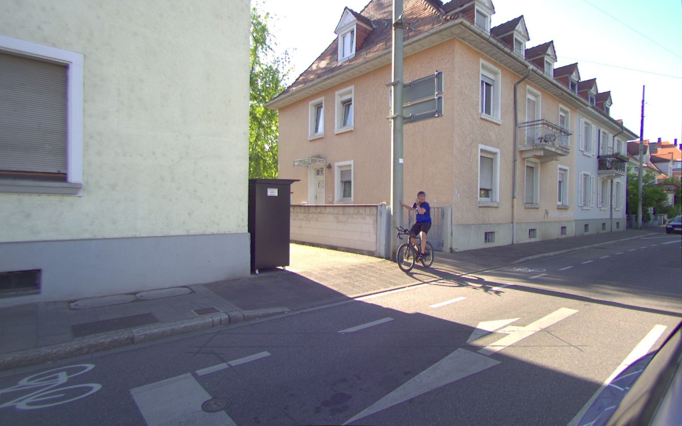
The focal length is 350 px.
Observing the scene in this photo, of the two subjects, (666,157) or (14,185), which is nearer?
(14,185)

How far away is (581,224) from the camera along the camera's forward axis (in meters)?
20.7

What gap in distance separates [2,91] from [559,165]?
21.2 meters

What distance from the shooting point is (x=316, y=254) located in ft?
33.7

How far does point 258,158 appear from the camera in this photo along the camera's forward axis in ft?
90.6

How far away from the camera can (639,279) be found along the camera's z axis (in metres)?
8.01

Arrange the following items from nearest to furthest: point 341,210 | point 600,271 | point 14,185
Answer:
1. point 14,185
2. point 600,271
3. point 341,210

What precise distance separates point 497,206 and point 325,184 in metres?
7.92

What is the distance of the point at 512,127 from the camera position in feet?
48.7

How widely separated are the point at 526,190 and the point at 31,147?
55.4ft

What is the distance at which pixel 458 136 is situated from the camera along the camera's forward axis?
12.3 meters

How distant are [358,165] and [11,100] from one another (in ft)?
39.6

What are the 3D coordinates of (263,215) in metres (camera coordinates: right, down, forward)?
(-1.55, 0.13, 7.44)

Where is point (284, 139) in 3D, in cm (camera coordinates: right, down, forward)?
(-302, -387, 2051)

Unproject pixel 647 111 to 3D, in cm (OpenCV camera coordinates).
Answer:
(2707, -819, 3073)

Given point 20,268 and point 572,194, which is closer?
point 20,268

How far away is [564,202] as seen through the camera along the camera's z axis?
64.7 ft

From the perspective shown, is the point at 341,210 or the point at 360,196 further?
the point at 360,196

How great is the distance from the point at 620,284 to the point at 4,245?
10804 millimetres

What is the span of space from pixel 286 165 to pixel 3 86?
609 inches

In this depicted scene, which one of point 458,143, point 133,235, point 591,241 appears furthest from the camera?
point 591,241

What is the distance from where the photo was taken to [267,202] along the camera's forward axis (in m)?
7.52

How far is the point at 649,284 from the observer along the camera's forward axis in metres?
7.38
